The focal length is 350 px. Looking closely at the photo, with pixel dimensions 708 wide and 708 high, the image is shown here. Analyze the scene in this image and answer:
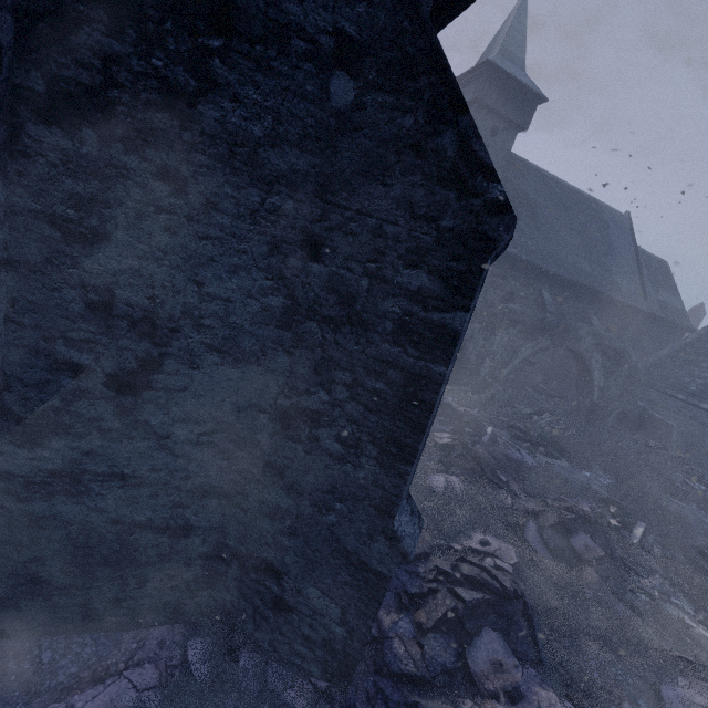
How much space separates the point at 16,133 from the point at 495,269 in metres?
19.8

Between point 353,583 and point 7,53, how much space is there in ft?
14.8

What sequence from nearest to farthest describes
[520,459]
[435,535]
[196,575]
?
1. [196,575]
2. [435,535]
3. [520,459]

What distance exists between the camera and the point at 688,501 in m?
12.5

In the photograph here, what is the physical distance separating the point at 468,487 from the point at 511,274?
587 inches

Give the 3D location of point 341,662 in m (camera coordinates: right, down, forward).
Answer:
(-0.12, 2.98, 3.43)

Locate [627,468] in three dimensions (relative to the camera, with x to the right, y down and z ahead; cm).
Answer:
(1007, 421, 1302)

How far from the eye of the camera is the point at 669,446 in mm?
18172

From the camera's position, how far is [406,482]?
2957mm

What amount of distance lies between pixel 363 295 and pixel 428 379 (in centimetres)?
85

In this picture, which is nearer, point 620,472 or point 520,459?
point 520,459

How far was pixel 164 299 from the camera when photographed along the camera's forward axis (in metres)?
2.79

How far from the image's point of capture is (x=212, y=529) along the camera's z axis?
12.0 ft

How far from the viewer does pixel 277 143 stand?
8.68ft

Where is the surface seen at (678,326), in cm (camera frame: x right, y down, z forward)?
(2370, -198, 2584)

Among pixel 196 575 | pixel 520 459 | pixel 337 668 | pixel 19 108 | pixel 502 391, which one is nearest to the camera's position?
pixel 19 108

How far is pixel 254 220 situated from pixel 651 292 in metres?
31.4

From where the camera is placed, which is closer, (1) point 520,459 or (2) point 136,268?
(2) point 136,268

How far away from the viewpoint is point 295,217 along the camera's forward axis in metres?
2.86

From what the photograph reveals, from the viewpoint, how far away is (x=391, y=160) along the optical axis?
102 inches

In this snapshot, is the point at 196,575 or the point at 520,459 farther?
the point at 520,459

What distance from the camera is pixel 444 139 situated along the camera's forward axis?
245 centimetres

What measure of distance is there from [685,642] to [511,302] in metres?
16.9
